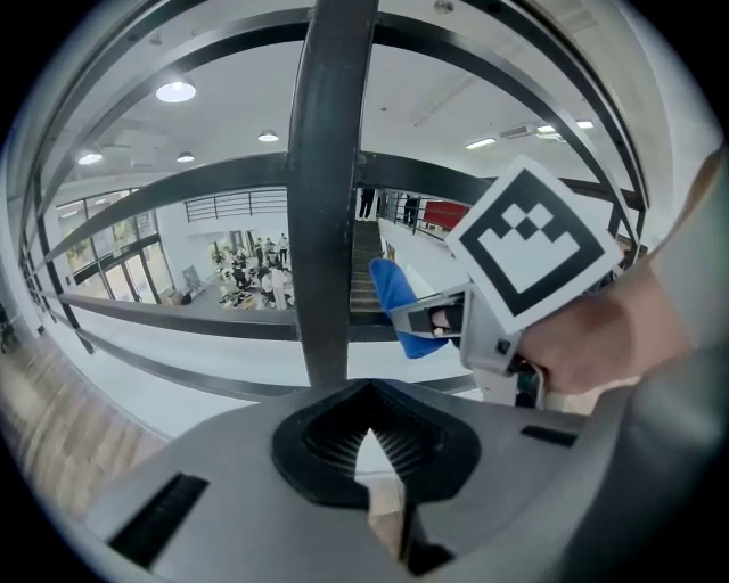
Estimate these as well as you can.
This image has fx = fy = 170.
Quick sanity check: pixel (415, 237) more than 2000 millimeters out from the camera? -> Yep.
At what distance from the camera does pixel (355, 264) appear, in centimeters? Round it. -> 485 centimeters.
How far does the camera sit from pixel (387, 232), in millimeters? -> 4642 millimeters.
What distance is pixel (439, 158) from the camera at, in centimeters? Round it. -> 483 centimeters.
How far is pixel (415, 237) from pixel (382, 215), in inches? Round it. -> 126 inches.
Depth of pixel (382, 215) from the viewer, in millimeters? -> 5721 millimeters.
